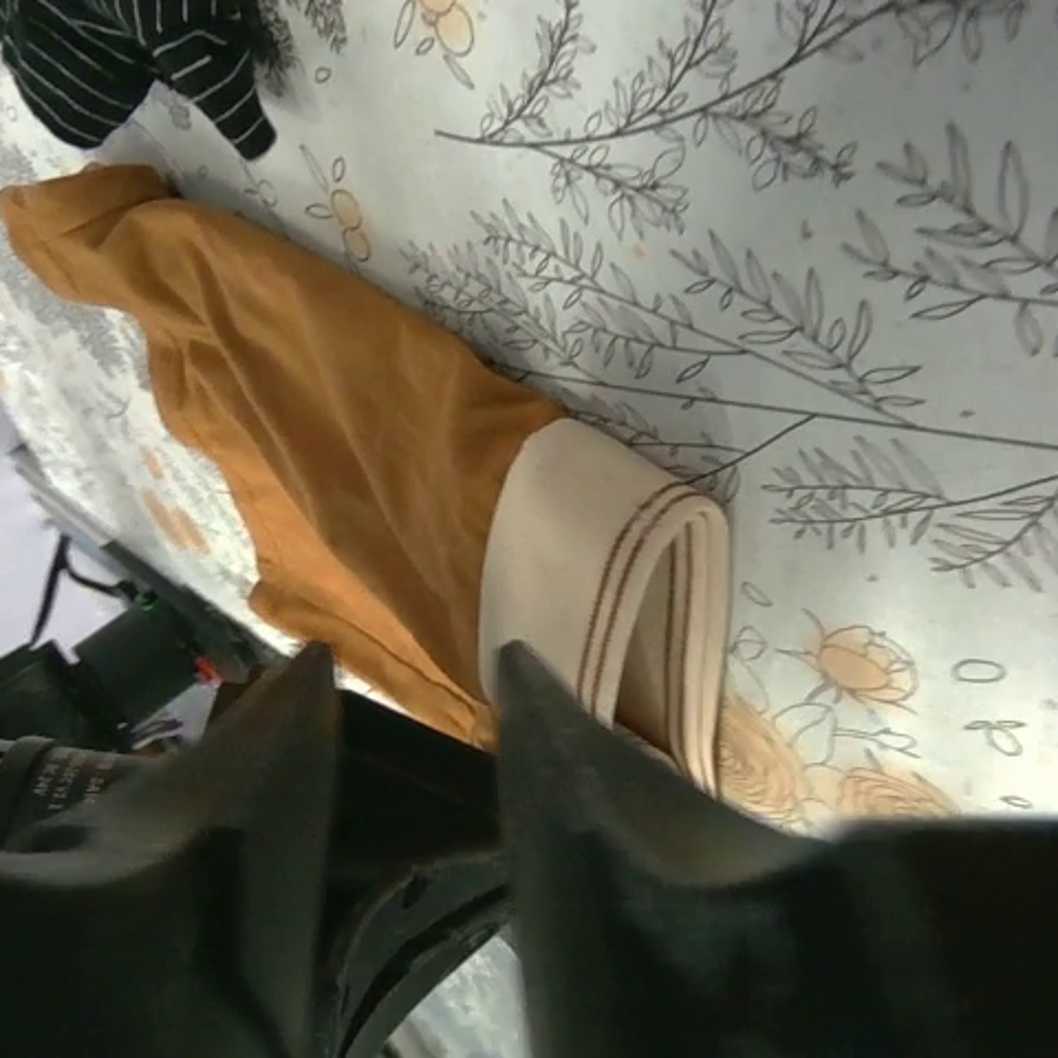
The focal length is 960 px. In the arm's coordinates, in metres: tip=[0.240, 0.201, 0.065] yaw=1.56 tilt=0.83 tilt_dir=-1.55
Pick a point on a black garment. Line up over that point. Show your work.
Black garment: at (91, 49)
Going straight down, the gripper lands at: (607, 504)
Error right in the picture ≈ -0.141 m
Error up in the picture ≈ 0.036 m
Picture right, in the arm's axes = (cos(yaw), sin(yaw)) = (cos(1.56), sin(1.56)) = (0.011, 1.000)
Picture up, in the arm's axes = (-sin(yaw), cos(yaw)) = (-1.000, 0.011)
Move = error right × picture right + error up × picture up = -0.141 × (0.011, 1.000) + 0.036 × (-1.000, 0.011) = (-0.038, -0.141) m
Goal = tip + move = (0.240, 0.201) + (-0.038, -0.141) = (0.202, 0.060) m
Distance to move = √((-0.038)² + (-0.141)²) = 0.146 m
Lined up before moving (within 0.02 m)? 0.146 ≥ 0.02, so no
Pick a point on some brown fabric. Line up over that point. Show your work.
Brown fabric: at (355, 424)
Going straight down, the gripper lands at: (607, 504)
Error right in the picture ≈ -0.068 m
Error up in the picture ≈ -0.027 m, after correcting for the viewing angle (in raw pixels, the point is above the landing spot)
Picture right, in the arm's axes = (cos(yaw), sin(yaw)) = (cos(1.56), sin(1.56)) = (0.011, 1.000)
Picture up, in the arm's axes = (-sin(yaw), cos(yaw)) = (-1.000, 0.011)
Move = error right × picture right + error up × picture up = -0.068 × (0.011, 1.000) + (-0.027) × (-1.000, 0.011) = (0.026, -0.068) m
Goal = tip + move = (0.240, 0.201) + (0.026, -0.068) = (0.266, 0.133) m
Distance to move = √(0.026² + (-0.068)²) = 0.073 m
Lined up before moving (within 0.02 m)? 0.073 ≥ 0.02, so no
